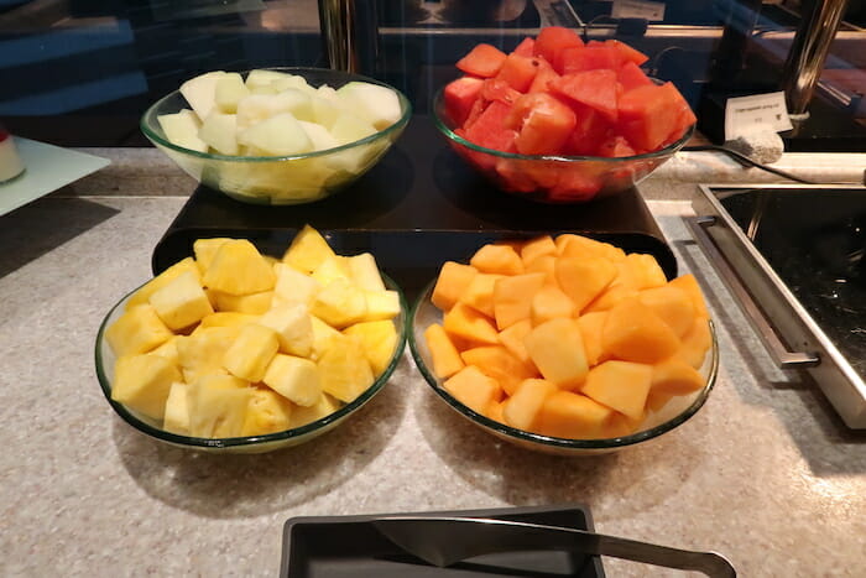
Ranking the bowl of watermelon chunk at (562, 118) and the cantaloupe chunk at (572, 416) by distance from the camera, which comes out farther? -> The bowl of watermelon chunk
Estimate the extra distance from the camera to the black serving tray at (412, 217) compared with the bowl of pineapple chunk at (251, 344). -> 21.3 centimeters
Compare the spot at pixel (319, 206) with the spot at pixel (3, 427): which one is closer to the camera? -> The spot at pixel (3, 427)
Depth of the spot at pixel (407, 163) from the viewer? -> 95.4 centimeters
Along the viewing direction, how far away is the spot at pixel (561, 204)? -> 87.4 centimeters
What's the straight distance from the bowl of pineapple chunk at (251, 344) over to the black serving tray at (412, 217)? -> 27.7 centimeters
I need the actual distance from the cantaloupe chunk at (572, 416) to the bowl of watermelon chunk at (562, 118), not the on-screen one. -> 29.7 centimeters
